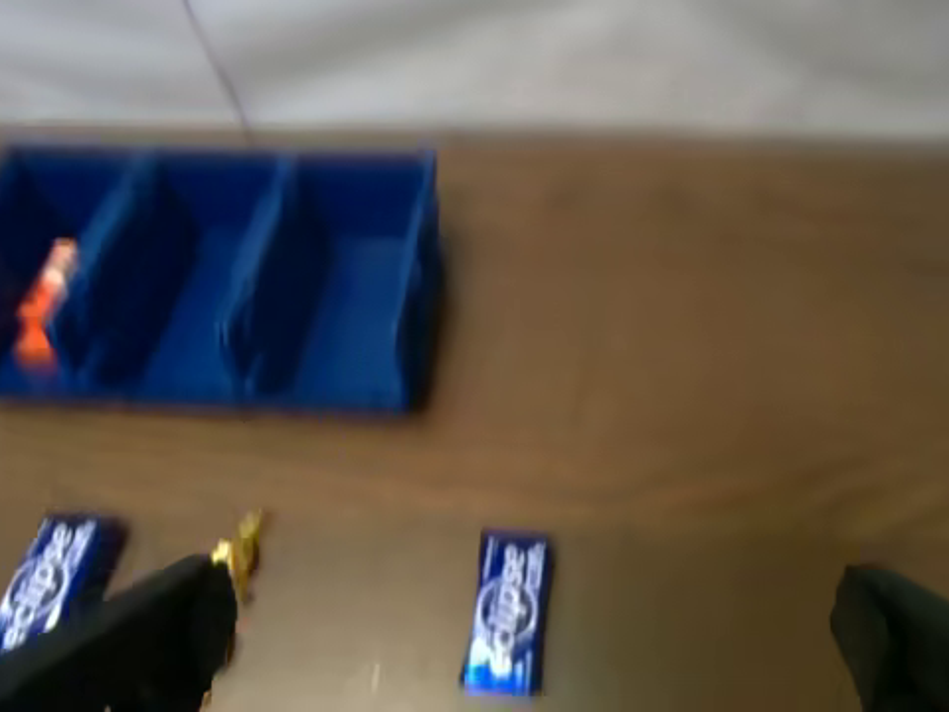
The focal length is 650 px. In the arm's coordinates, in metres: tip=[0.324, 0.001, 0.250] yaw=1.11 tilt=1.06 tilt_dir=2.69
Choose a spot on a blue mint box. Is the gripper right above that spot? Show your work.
Blue mint box: pixel (515, 562)
Going straight down, the gripper lands at: (547, 708)
Error right in the image ≈ -0.018 m
Error up in the image ≈ 0.065 m
Image right, in the arm's axes = (cos(yaw), sin(yaw)) = (cos(1.11), sin(1.11)) = (0.445, 0.896)
Image up, in the arm's axes = (-sin(yaw), cos(yaw)) = (-0.896, 0.445)
Move = error right × image right + error up × image up = -0.018 × (0.445, 0.896) + 0.065 × (-0.896, 0.445) = (-0.066, 0.013) m
Goal = tip + move = (0.324, 0.001) + (-0.066, 0.013) = (0.258, 0.014) m
Distance to move = √((-0.066)² + 0.013²) = 0.067 m
Lined up (within 0.02 m)? 0.067 ≥ 0.02, so no
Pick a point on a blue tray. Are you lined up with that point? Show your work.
Blue tray: pixel (256, 287)
Going straight down, the gripper lands at: (547, 708)
Error right in the image ≈ -0.172 m
Error up in the image ≈ 0.204 m
Image right, in the arm's axes = (cos(yaw), sin(yaw)) = (cos(1.11), sin(1.11)) = (0.445, 0.896)
Image up, in the arm's axes = (-sin(yaw), cos(yaw)) = (-0.896, 0.445)
Move = error right × image right + error up × image up = -0.172 × (0.445, 0.896) + 0.204 × (-0.896, 0.445) = (-0.259, -0.063) m
Goal = tip + move = (0.324, 0.001) + (-0.259, -0.063) = (0.065, -0.062) m
Distance to move = √((-0.259)² + (-0.063)²) = 0.267 m
Lined up (within 0.02 m)? 0.267 ≥ 0.02, so no
